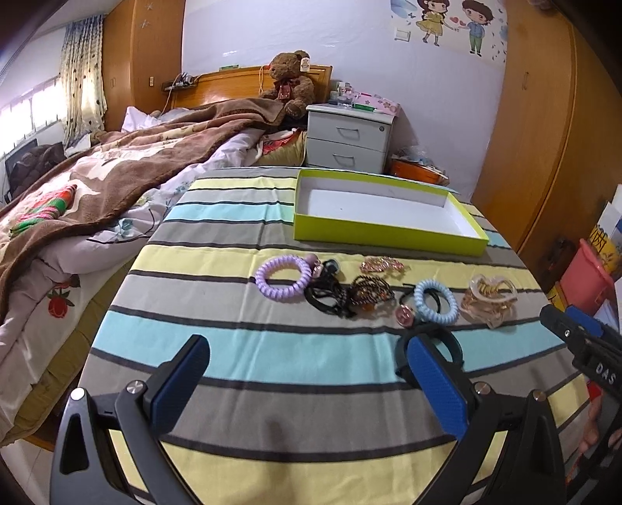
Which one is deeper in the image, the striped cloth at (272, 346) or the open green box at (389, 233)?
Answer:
the open green box
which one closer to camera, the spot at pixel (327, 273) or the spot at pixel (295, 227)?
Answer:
the spot at pixel (327, 273)
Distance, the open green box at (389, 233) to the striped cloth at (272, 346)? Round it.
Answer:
7 inches
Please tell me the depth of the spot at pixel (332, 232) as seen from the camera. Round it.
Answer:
11 inches
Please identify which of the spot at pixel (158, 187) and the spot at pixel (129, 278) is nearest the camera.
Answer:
the spot at pixel (129, 278)
